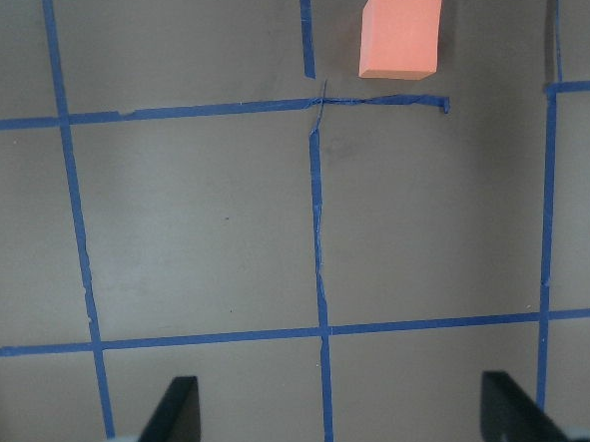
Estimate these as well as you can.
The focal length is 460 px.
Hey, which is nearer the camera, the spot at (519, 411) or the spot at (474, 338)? the spot at (519, 411)
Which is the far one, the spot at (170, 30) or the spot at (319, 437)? the spot at (319, 437)
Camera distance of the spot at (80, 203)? 18.8in
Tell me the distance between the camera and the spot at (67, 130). 18.2in
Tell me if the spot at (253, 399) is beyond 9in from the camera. yes
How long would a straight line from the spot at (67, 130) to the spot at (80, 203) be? 2.9in
